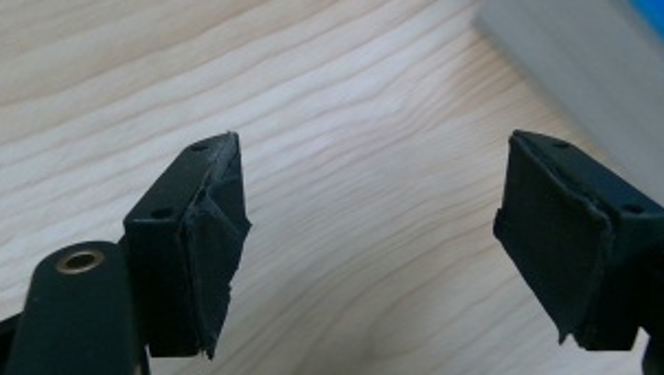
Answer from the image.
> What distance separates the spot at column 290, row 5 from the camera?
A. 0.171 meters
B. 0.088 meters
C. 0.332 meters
A
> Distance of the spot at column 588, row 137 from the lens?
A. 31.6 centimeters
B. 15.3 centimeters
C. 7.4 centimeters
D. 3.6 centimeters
B
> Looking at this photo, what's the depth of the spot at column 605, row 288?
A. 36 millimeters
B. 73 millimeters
B
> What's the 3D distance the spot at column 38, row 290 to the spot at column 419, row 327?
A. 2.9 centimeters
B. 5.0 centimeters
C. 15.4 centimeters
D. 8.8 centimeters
D
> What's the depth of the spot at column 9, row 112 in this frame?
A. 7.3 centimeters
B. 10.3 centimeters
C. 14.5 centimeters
C
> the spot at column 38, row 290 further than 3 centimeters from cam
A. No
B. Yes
B
